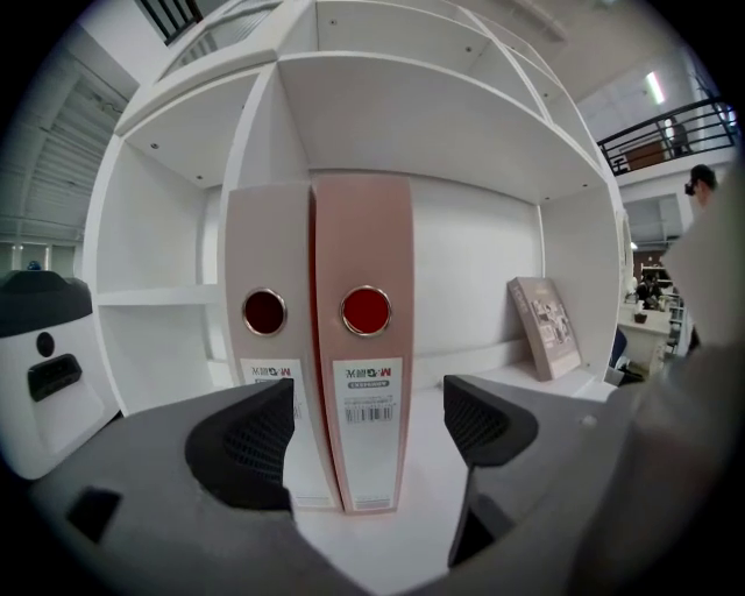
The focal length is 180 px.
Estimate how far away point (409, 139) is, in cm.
24.3
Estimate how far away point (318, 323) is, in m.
0.103
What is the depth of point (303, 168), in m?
0.272
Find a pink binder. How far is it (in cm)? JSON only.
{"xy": [363, 212], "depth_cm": 9.9}
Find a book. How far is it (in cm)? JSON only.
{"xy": [533, 305], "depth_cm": 35.2}
